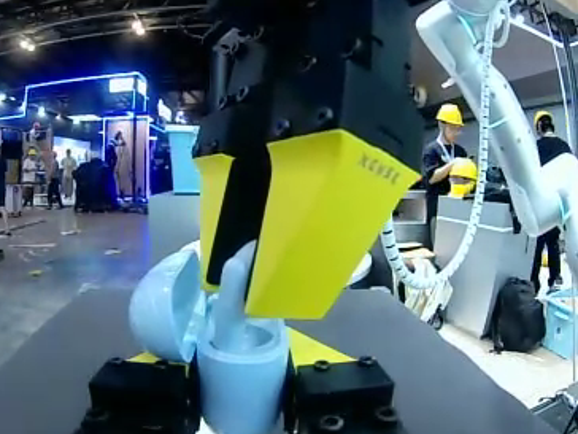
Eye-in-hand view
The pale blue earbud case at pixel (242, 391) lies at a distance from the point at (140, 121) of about 6.26m.
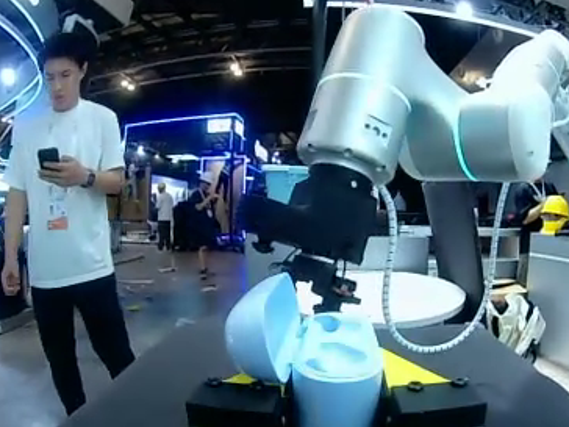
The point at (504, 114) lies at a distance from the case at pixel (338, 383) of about 0.28m.
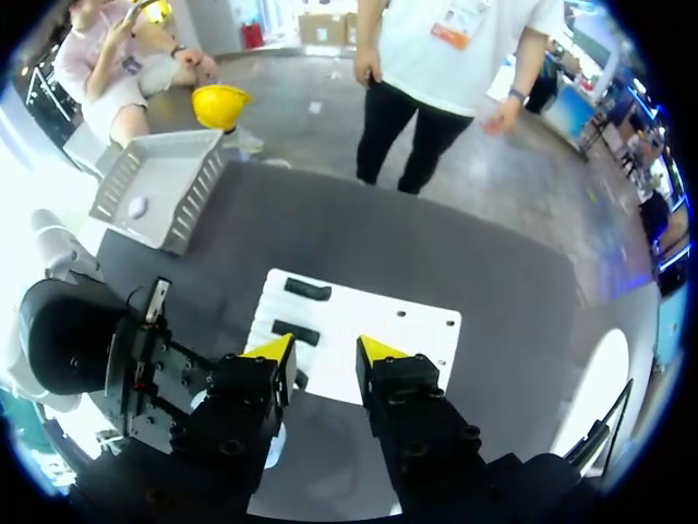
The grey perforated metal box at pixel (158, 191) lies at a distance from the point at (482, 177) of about 1.70m.
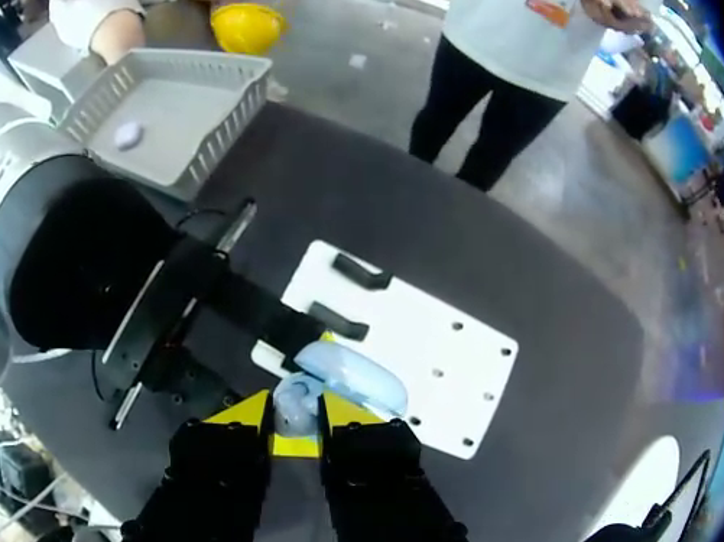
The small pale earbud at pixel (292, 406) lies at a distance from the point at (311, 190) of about 0.32m.
